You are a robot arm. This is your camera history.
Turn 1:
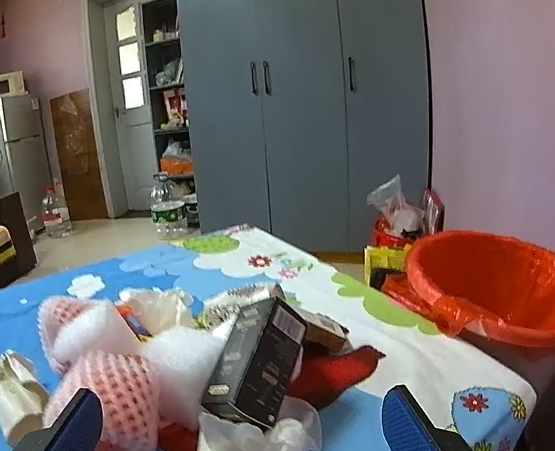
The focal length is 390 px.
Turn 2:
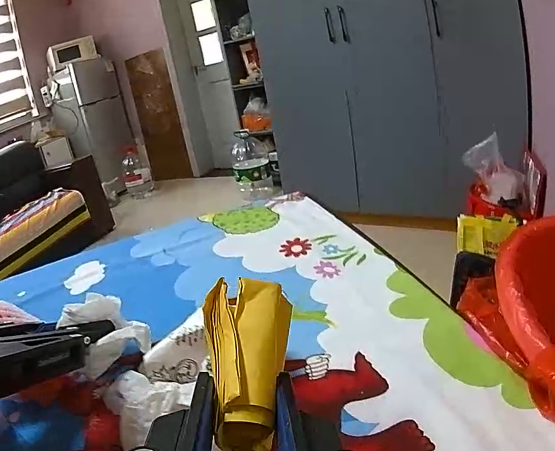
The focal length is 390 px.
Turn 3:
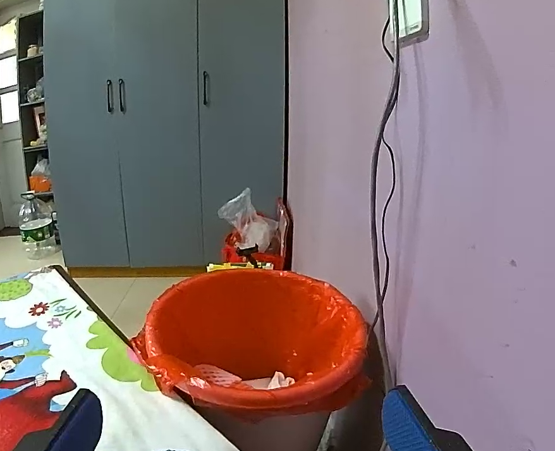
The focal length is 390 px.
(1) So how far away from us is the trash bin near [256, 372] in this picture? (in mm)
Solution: about 568 mm
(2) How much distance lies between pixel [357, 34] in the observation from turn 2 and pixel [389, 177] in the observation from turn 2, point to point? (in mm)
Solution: about 662 mm
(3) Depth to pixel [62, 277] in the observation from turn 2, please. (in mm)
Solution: about 463 mm
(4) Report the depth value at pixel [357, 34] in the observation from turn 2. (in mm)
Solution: about 1525 mm
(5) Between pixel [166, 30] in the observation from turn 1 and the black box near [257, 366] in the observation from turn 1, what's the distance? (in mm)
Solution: about 2826 mm
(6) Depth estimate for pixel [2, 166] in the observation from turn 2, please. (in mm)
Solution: about 2221 mm
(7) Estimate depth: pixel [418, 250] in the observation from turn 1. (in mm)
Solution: about 482 mm
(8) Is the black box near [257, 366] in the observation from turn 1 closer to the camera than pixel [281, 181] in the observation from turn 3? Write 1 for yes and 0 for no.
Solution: 1
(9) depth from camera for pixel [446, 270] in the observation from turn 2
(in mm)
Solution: about 1439 mm
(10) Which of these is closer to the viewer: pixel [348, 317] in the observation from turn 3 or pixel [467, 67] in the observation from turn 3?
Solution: pixel [467, 67] in the observation from turn 3
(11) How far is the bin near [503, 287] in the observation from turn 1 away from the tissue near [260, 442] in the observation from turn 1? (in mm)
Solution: about 487 mm
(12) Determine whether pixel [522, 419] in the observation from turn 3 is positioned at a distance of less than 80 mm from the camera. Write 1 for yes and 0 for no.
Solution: 0
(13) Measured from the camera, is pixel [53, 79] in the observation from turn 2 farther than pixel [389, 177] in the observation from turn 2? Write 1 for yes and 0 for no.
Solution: 1
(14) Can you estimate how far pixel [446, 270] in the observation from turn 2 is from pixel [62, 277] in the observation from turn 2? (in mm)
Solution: about 1374 mm
